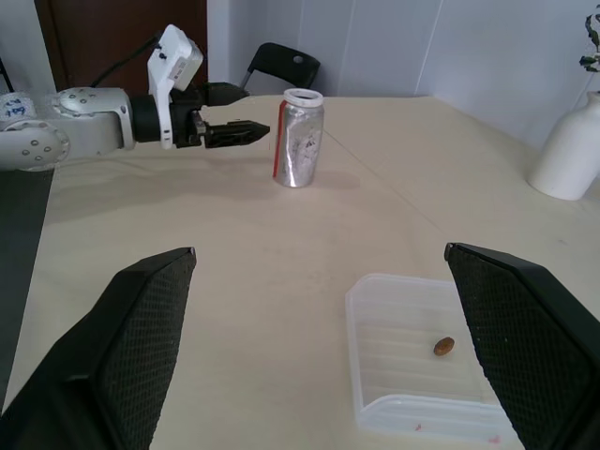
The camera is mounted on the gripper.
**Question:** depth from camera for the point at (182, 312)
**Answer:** 9.2cm.

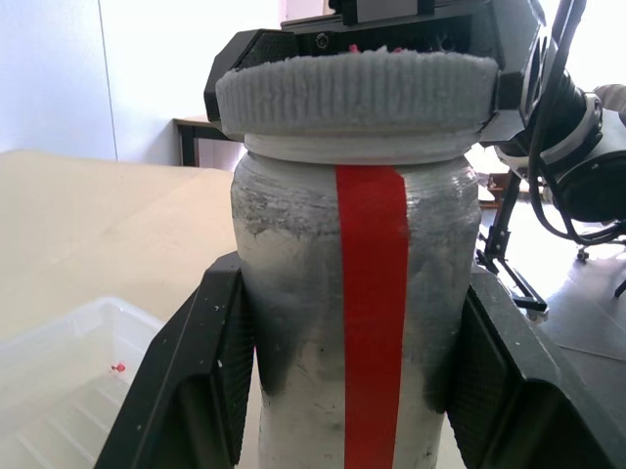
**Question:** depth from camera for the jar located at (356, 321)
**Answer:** 6.4cm.

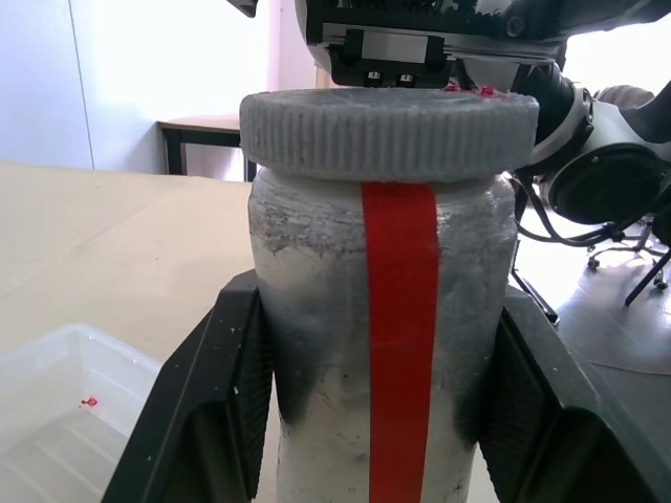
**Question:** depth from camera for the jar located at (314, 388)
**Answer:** 7.1cm.

